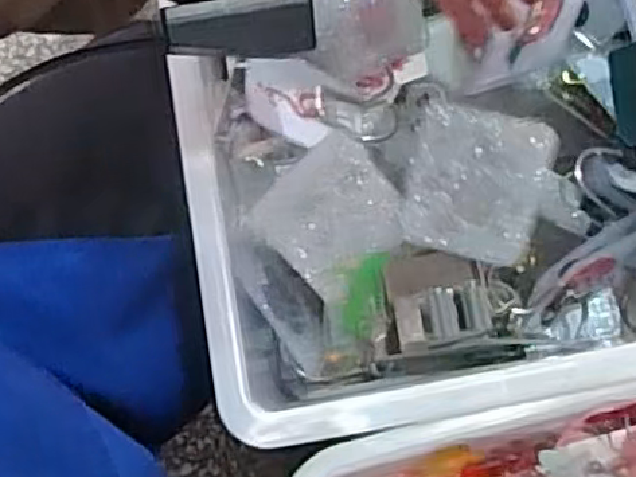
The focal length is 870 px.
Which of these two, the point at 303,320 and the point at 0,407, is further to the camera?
the point at 303,320

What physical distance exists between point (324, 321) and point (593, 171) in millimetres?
200

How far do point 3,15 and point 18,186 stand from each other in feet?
0.70

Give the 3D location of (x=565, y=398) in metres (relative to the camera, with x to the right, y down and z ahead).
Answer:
(0.132, 0.085, 0.471)

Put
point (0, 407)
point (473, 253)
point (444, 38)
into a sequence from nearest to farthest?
point (0, 407) < point (473, 253) < point (444, 38)

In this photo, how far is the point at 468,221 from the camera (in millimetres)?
509

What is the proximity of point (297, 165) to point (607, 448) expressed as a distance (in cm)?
24.2

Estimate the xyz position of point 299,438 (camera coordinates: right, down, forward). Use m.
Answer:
(-0.010, 0.103, 0.450)

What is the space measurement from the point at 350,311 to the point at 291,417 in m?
0.09

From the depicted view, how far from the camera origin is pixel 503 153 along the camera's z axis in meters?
0.51

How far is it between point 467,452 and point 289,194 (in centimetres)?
17.7

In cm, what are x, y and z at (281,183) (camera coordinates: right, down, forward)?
(-2.1, -3.1, 48.9)

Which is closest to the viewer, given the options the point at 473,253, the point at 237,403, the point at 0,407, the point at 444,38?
the point at 0,407

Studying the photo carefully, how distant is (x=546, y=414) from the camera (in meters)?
0.48

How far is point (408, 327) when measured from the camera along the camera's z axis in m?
0.50

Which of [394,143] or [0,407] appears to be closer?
[0,407]

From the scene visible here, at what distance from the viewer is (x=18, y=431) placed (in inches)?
15.75

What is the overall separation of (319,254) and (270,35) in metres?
0.15

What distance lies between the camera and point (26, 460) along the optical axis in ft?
1.28

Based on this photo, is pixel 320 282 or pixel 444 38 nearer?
pixel 320 282

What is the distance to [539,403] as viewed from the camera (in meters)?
0.47

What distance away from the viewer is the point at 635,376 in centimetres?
46.7

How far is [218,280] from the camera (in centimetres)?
48.0
